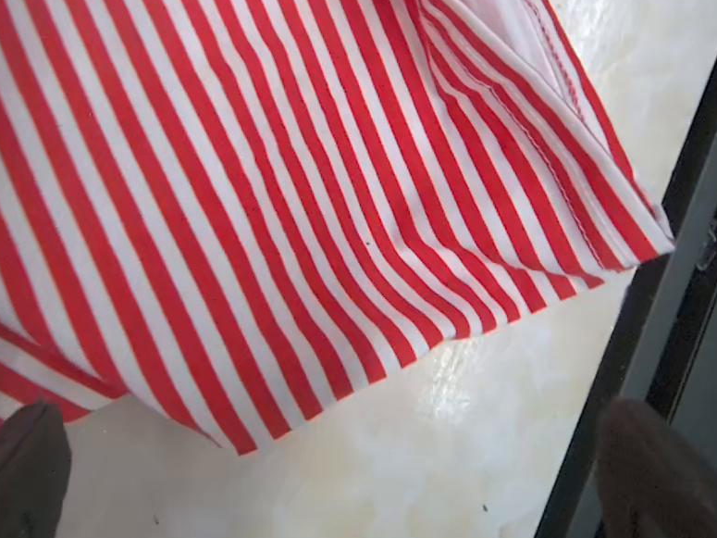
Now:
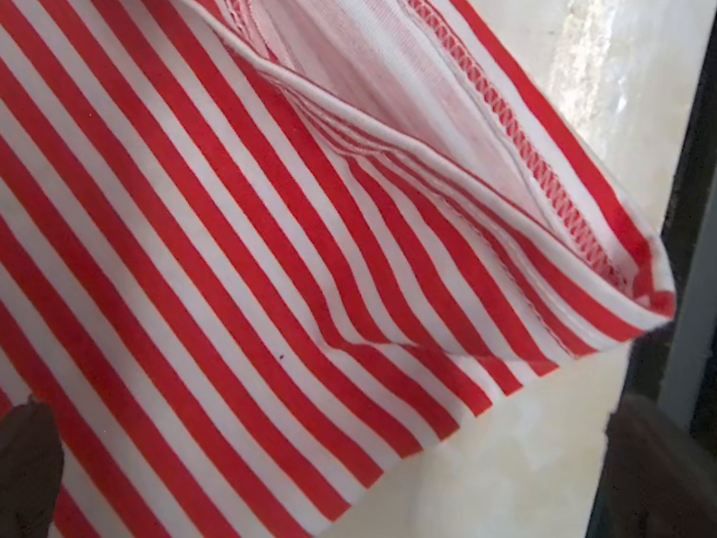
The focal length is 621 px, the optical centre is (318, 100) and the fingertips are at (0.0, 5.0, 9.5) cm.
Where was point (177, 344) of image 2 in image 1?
[300, 212]
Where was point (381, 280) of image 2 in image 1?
[457, 197]
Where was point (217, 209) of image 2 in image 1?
[337, 118]
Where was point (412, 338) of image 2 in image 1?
[472, 245]
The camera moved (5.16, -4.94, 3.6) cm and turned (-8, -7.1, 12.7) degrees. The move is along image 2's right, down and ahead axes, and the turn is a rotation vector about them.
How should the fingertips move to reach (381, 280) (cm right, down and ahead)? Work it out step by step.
Same point in image 1: (457, 197)
Lens distortion: small
With the camera's turn undone = (457, 197) rotated by (8, 7.1, -12.7) degrees = (548, 70)
Shift in y = 70 - 280 = -210 px
Pixels from centre = 70 - 100 = -30 px
Depth = (focal length × move down - pixels from centre × move ahead) / shift = (621 × (-4.94) - (-30) × 3.6) / (-210) = (-3067.74 - (-108)) / (-210) = -2959.74 / (-210) = 14.1 cm
Right of the camera ≈ 1.4 cm
Down from the camera ≈ 3.8 cm
Offset = (right, down, depth) - fingertips = (1.4, 3.8, 14.1) - (0.0, 5.0, 9.5) = (1.4, -1.2, 4.6) cm
Between the fingers? no
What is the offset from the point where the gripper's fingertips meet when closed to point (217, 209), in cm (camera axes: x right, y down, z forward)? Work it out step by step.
Same point in image 1: (337, 118)
Lens distortion: small
With the camera's turn undone = (337, 118) rotated by (8, 7.1, -12.7) degrees = (408, 18)
Shift in x = 408 - 217 = 191 px
Pixels from centre = 408 - 318 = 90 px
Depth = (focal length × move right - pixels from centre × move ahead) / shift = (621 × 5.16 - 90 × 3.6) / 191 = (3204.36 - 324) / 191 = 2880.36 / 191 = 15.1 cm
Right of the camera ≈ -2.5 cm
Down from the camera ≈ 2.5 cm
Offset = (right, down, depth) - fingertips = (-2.5, 2.5, 15.1) - (0.0, 5.0, 9.5) = (-2.5, -2.5, 5.6) cm
Between the fingers? no
